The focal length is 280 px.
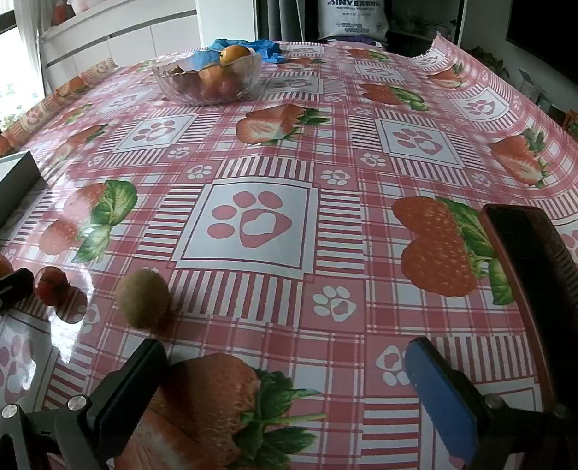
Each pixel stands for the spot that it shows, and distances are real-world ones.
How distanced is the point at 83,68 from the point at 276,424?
199.2 centimetres

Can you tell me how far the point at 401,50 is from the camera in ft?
4.38

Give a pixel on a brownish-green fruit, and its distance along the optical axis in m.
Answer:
(142, 298), 0.107 m

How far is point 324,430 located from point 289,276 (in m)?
0.07

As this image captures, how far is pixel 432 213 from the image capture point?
16.9 centimetres

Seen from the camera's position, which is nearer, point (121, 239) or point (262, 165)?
point (121, 239)

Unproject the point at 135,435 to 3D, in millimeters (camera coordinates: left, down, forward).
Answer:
(65, 82, 84)

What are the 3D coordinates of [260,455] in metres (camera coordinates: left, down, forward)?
(0.010, 0.083, 0.083)

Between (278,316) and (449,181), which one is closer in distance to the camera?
(278,316)

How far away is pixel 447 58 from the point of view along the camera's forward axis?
405 mm

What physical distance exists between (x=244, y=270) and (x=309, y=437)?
0.277ft

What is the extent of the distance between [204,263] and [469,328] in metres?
0.14

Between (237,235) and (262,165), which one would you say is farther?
(262,165)

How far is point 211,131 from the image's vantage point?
0.24 meters

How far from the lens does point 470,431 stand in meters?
0.05

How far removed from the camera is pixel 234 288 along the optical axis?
133mm

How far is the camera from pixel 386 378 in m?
0.10

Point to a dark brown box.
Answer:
(544, 305)

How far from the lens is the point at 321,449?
3.33 inches
